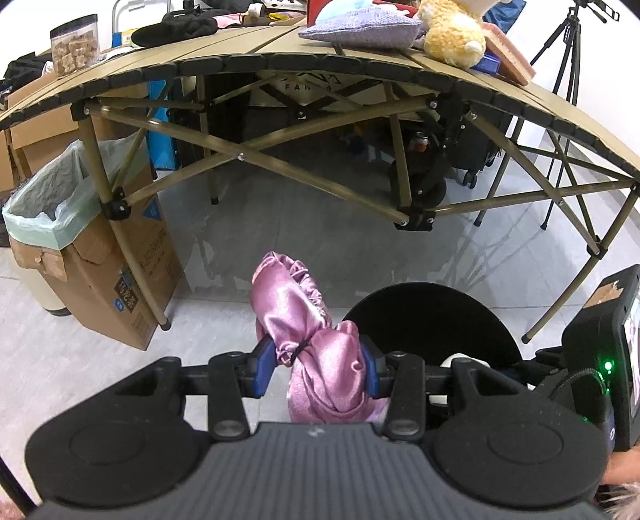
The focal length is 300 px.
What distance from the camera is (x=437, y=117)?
0.709 metres

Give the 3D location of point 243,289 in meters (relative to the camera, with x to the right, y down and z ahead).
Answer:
(-0.163, 0.049, 0.639)

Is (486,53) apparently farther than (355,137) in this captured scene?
No

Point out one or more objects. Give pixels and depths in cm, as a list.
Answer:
- tiled floor (100, 360): 48.3 cm
- pink satin bonnet (303, 320): 14.4 cm

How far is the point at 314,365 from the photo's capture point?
12.5 cm

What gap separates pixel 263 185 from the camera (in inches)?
35.71

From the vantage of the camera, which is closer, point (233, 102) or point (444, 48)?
point (444, 48)

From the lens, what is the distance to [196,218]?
788 mm

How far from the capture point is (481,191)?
101.2 centimetres

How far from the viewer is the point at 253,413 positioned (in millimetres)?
465

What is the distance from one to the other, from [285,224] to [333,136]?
0.598 meters

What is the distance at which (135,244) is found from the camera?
44.1 cm

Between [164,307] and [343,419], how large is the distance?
57.5cm

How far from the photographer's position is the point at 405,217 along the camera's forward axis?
337mm

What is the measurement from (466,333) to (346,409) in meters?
0.280

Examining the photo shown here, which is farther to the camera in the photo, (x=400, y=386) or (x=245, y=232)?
(x=245, y=232)

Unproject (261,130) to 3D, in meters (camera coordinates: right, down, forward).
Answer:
(-0.240, -0.583, 1.166)

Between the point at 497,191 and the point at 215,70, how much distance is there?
120.8 cm
